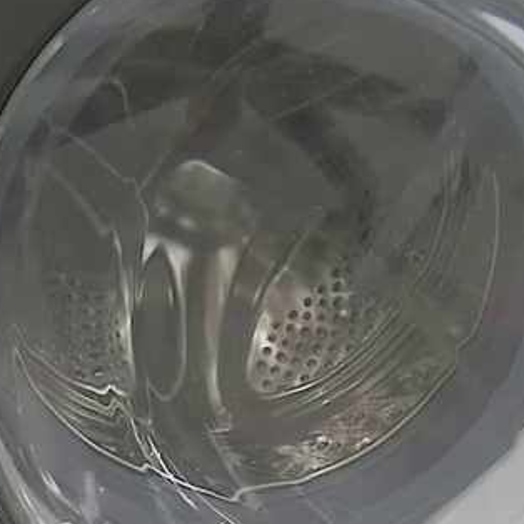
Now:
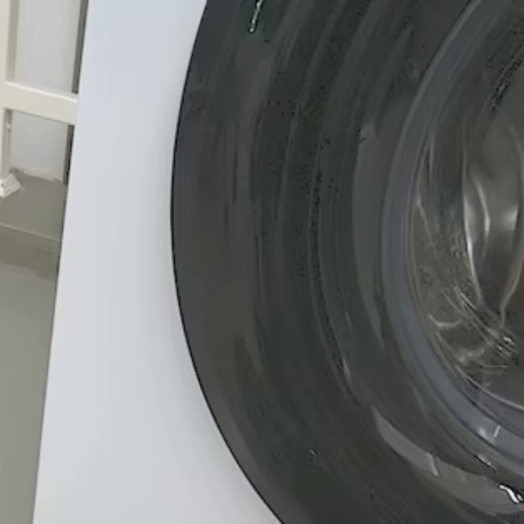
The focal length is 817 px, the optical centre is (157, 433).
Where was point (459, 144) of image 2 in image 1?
[101, 232]
